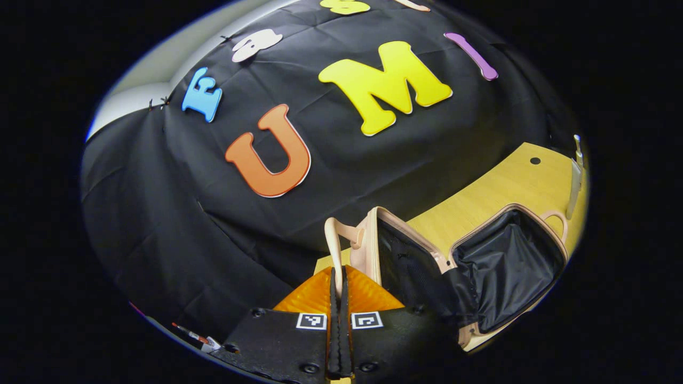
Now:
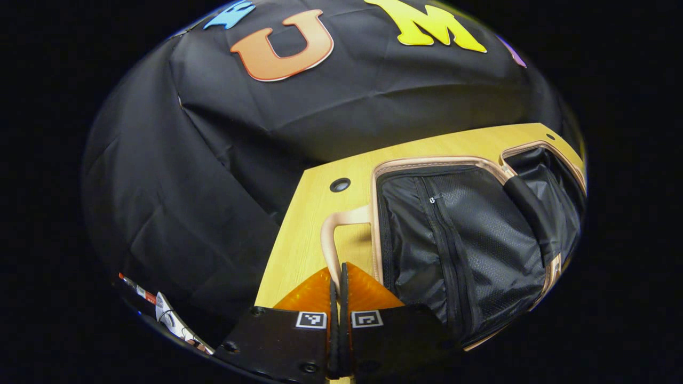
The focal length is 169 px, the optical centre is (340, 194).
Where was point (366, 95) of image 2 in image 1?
[348, 202]
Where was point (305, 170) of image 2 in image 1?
[318, 259]
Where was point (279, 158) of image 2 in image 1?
[296, 250]
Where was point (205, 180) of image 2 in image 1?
[242, 271]
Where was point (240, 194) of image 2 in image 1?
[271, 278]
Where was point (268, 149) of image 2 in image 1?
[285, 245]
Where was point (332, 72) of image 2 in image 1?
[316, 188]
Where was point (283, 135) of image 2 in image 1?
[294, 236]
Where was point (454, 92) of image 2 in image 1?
[423, 173]
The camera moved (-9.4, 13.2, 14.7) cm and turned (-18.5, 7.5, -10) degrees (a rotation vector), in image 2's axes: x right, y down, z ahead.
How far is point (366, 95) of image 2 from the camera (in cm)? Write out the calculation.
Match in image 1: (348, 202)
Lens distortion: too large to triangulate
Depth by eye ≈ 33.4 cm
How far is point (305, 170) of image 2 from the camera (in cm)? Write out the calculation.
Match in image 1: (318, 259)
Lens distortion: too large to triangulate
Depth by eye ≈ 50.1 cm
